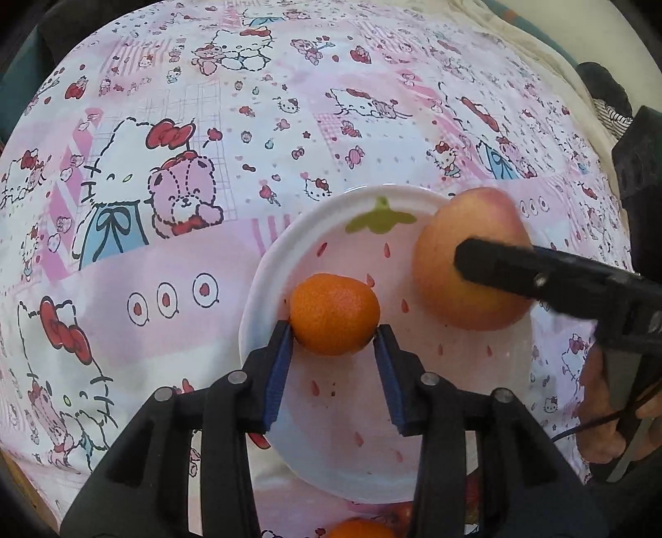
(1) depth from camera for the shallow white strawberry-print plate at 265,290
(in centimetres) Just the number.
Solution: 12.1
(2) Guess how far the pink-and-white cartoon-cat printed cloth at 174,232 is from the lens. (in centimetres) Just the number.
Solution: 11.8
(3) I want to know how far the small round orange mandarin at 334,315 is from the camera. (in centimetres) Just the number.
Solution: 10.7
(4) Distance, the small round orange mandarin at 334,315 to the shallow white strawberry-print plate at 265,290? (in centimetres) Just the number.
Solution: 3.8
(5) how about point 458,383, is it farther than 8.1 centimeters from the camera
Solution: yep
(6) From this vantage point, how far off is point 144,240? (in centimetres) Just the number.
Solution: 11.1
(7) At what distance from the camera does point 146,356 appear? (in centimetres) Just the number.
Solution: 10.6
